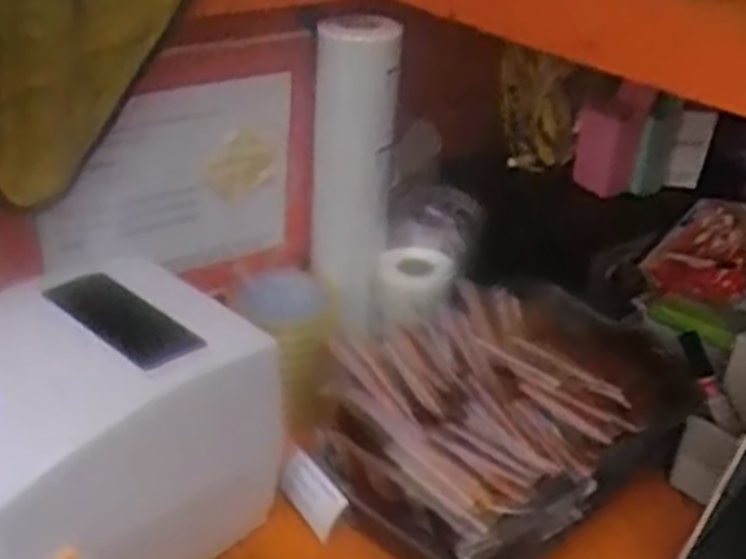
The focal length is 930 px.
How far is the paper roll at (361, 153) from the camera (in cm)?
77.5
